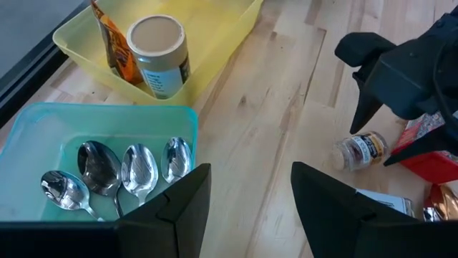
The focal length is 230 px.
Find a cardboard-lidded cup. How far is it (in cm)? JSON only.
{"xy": [156, 36], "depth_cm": 23.3}
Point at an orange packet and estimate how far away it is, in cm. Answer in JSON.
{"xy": [119, 56], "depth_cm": 27.9}
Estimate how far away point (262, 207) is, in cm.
27.4
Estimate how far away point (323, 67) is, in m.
0.369
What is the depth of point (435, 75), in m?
0.153
